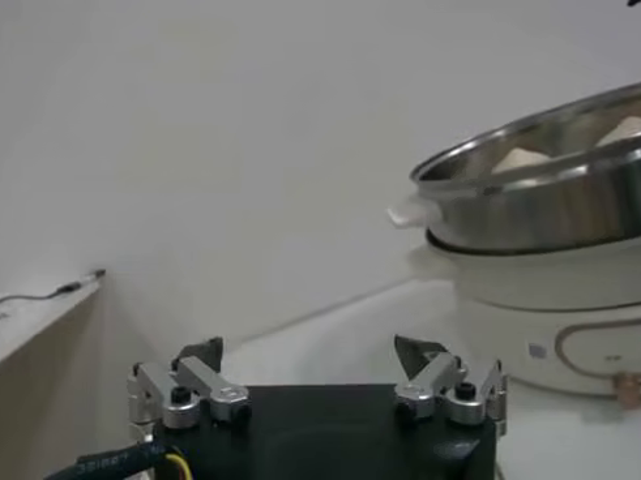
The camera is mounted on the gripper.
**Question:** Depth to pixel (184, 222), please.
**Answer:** Looks like 73.6 centimeters.

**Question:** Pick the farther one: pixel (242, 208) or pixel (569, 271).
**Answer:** Pixel (242, 208), it's more distant.

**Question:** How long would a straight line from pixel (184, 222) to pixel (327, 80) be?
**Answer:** 34.0 centimeters

